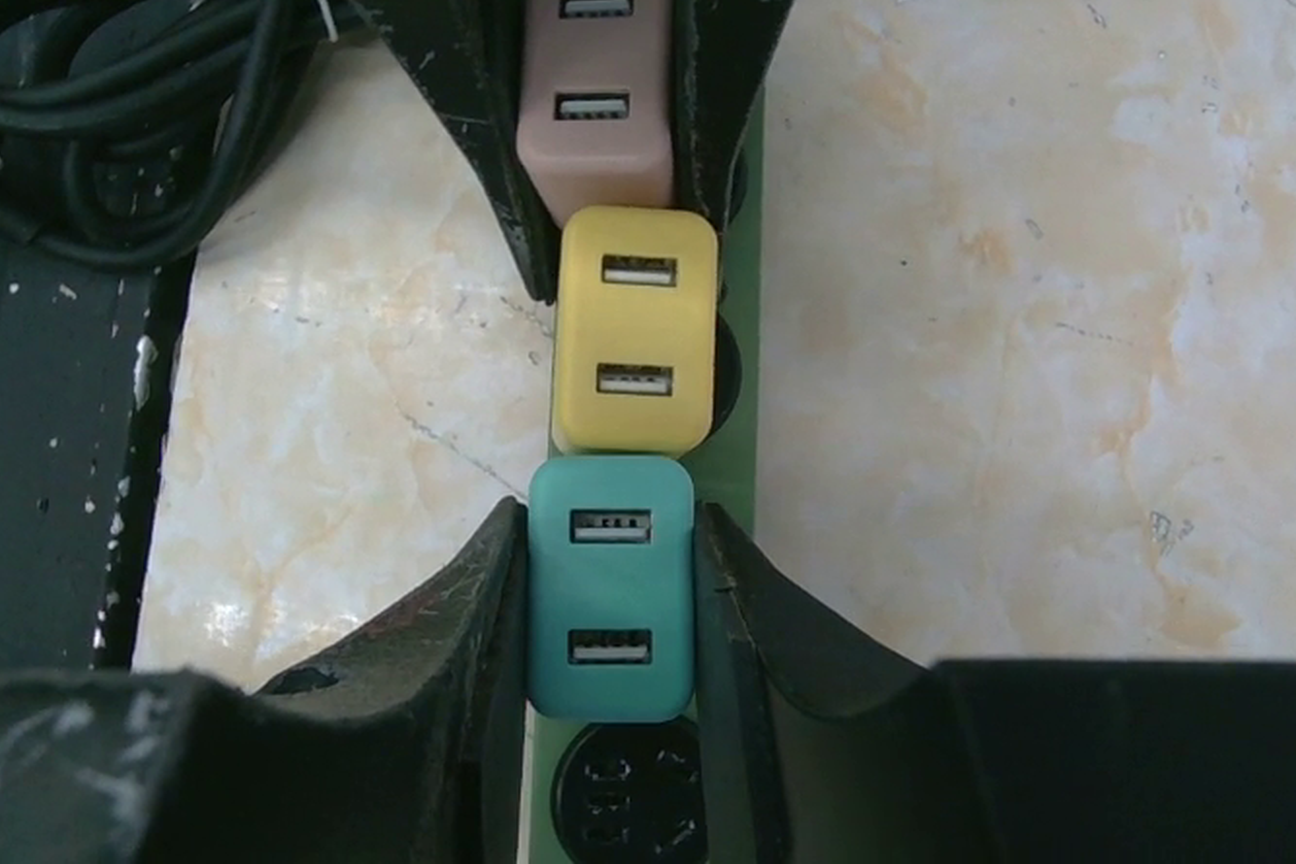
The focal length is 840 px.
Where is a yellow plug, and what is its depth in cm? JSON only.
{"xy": [636, 253], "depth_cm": 13.6}
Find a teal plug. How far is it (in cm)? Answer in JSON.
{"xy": [613, 503], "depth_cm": 12.7}
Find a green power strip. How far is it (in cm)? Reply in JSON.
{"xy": [721, 461], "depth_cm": 17.4}
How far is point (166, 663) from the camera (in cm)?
21.8
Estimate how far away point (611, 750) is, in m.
0.151
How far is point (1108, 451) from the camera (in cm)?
22.3
